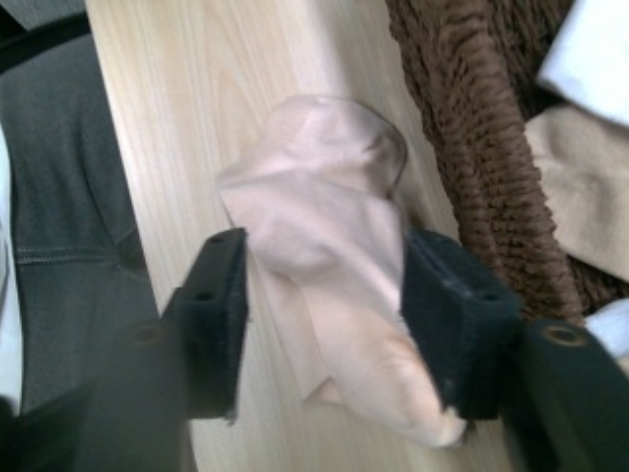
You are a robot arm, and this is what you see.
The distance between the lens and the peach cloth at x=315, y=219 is 17.9 cm.
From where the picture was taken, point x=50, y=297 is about 30.8 cm away.
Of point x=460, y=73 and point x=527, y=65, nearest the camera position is point x=460, y=73.
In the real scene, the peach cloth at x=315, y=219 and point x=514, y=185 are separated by 8.9 cm, point to point.
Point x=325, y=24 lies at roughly 22.4 cm from the camera.
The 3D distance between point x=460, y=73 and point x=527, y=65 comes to 11.6 cm.
